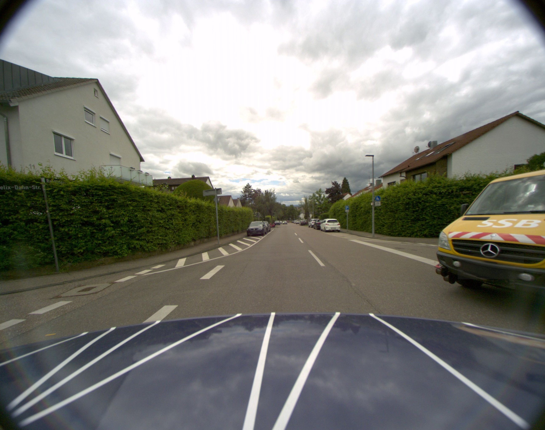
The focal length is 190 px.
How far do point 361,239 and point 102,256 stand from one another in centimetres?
1547

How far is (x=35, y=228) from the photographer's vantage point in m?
5.73

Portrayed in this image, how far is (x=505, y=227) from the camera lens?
10.8ft

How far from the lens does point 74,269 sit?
6.11 metres

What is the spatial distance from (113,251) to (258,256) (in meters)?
5.37

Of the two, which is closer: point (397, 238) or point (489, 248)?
point (489, 248)

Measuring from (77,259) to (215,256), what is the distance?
182 inches

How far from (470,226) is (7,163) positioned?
1868 centimetres

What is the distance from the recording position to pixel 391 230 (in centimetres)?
1445

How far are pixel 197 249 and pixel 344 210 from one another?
1976cm

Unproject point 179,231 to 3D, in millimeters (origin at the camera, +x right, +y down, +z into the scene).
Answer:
(-5094, 786, 10369)

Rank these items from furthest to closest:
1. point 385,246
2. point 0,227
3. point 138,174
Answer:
point 138,174 > point 385,246 > point 0,227

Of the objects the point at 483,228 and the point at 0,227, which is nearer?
the point at 483,228

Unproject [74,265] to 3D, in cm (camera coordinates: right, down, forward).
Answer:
(-634, 154, 609)

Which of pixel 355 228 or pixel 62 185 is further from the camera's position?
pixel 355 228

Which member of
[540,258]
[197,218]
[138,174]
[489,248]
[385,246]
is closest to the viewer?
[540,258]

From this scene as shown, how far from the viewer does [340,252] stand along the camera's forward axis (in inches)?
356

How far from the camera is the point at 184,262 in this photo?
805 cm

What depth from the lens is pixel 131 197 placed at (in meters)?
7.36

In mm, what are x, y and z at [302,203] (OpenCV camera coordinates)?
(7241, -3273, 47563)

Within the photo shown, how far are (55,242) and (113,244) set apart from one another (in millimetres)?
1456

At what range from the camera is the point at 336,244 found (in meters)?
11.6

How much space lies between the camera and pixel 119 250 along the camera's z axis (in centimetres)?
709
